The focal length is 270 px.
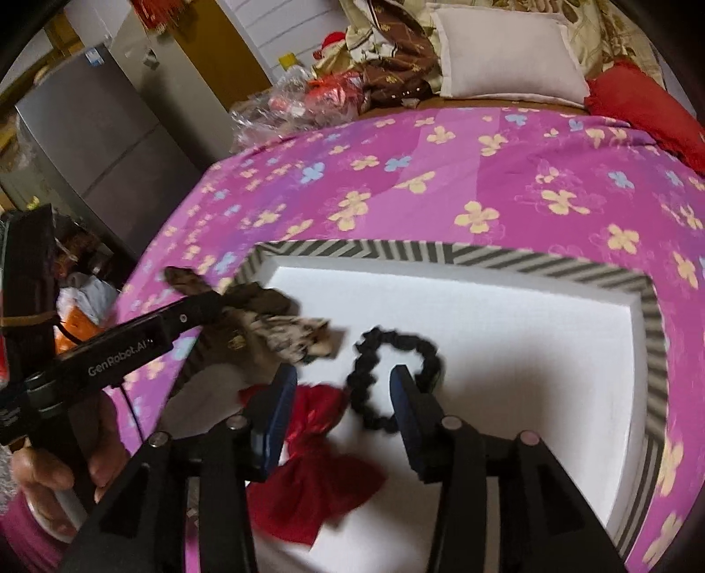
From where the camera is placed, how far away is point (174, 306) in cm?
14.4

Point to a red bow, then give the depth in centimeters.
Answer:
(320, 475), 12.4 centimeters

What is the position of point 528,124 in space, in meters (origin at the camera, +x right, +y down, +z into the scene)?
(0.269, -0.252, 0.249)

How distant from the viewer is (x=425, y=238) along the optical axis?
218mm

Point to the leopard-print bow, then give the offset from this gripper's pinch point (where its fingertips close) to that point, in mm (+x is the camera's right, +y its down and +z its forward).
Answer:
(291, 332), offset (-34, -16, 51)

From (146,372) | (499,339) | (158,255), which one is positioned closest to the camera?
(499,339)

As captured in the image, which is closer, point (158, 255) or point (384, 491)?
point (384, 491)

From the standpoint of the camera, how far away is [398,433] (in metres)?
0.139

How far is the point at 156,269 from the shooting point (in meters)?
0.481

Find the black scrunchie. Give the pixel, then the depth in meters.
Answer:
(375, 339), 0.171 meters

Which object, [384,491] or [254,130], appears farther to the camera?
[254,130]

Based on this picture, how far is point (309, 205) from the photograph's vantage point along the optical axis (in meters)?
0.329

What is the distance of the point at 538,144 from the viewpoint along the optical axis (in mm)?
210

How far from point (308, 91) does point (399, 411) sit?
2.816 ft

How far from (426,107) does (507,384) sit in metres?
0.651

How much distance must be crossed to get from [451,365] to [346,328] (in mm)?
81

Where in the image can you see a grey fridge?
(88, 133)

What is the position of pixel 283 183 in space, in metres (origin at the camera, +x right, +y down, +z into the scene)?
(-0.095, -0.200, 0.416)

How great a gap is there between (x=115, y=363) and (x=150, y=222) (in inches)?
49.69

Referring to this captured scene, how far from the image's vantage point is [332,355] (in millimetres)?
189

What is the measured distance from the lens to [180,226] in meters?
0.538
